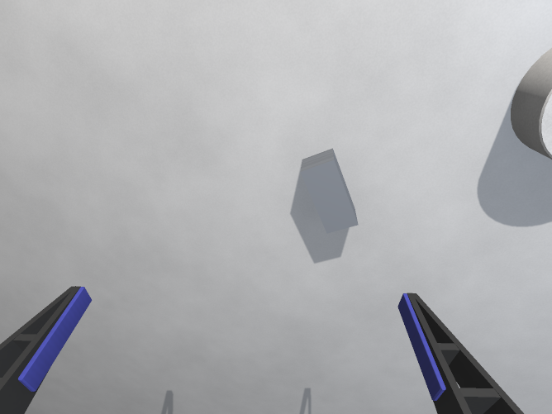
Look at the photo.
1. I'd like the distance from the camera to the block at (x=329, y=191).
14.5 centimetres.
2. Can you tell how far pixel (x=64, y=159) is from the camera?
17.8 centimetres.
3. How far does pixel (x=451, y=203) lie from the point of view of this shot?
15.8 centimetres.
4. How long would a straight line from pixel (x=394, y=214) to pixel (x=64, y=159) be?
20.1 centimetres.
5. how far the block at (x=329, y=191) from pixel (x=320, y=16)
7.8 centimetres.
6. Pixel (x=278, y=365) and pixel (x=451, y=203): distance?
19.2 centimetres.
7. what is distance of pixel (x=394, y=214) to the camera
16.6 centimetres.
